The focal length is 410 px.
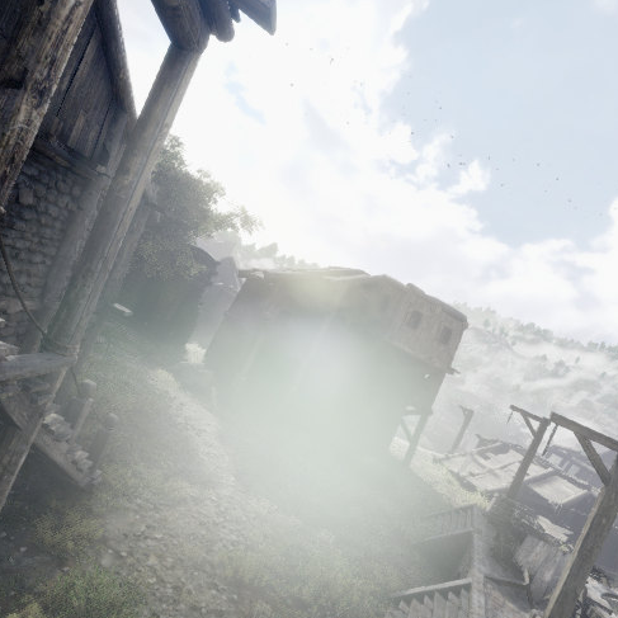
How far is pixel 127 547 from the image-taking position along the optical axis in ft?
27.4

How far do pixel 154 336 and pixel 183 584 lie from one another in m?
21.0

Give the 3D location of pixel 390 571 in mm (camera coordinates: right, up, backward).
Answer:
(2372, -7653, -11673)

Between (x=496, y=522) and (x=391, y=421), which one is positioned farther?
(x=391, y=421)

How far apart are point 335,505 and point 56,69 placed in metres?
15.4

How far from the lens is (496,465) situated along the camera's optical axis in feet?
95.3

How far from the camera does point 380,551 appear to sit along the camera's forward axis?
12.7 m

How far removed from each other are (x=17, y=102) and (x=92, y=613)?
22.8ft

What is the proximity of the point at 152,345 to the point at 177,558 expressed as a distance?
53.4 feet

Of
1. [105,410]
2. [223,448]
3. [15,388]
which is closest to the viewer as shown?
[15,388]

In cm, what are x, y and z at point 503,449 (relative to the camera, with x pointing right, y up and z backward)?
(1549, -1126, -3182)

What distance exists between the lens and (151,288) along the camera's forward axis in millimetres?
31817

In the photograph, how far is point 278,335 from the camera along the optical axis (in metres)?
23.2

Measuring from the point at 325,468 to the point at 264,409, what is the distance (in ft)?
18.6

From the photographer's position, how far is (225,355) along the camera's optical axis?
79.7 ft

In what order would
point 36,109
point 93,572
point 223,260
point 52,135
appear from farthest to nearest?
1. point 223,260
2. point 93,572
3. point 52,135
4. point 36,109

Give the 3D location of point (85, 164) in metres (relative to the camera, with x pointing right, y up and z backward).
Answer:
(-4.00, 2.58, -7.42)

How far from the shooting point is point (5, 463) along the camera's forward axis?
5.74m

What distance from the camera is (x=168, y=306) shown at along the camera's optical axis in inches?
1103

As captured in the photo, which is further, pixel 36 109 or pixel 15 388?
pixel 15 388

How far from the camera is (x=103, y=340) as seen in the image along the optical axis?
19814 millimetres

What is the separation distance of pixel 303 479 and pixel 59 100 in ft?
46.5

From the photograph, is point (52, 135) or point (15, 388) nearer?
point (15, 388)
